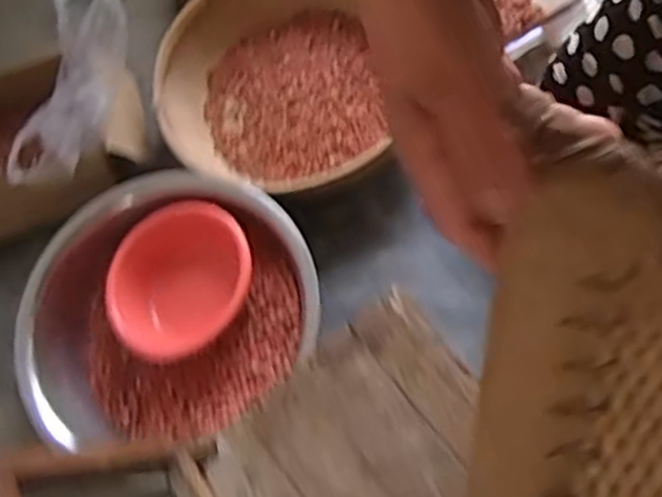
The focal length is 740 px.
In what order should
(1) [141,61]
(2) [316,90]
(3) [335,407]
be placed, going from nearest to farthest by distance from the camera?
(3) [335,407], (2) [316,90], (1) [141,61]

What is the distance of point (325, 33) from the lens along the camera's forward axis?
4.591ft

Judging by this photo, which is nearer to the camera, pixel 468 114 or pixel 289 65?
pixel 468 114

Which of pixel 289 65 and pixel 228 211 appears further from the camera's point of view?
pixel 289 65

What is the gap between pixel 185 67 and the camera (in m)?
1.381

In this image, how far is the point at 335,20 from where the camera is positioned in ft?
4.603

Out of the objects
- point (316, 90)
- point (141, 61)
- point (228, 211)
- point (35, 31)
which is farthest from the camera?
point (35, 31)

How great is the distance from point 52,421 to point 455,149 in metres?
0.812

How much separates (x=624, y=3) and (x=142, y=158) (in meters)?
0.870

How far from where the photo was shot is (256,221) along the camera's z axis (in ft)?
3.863

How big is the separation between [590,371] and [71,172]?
3.468 ft

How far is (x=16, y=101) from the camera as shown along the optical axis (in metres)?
1.405

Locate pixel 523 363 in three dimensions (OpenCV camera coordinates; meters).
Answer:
(0.089, 0.053, 0.351)

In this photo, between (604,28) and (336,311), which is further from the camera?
(336,311)

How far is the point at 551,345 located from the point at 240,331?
0.864m

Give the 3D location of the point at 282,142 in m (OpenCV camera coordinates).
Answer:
(-0.088, -0.190, 1.313)

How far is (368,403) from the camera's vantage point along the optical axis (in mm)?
874

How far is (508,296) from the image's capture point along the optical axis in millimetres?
344

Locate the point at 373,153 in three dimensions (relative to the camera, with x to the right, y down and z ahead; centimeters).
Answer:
(6.6, -15.1, 116.2)

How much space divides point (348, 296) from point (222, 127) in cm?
42.4

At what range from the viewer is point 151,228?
116.9 centimetres

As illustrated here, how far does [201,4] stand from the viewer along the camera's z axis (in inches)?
53.55

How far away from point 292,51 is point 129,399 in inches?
27.56
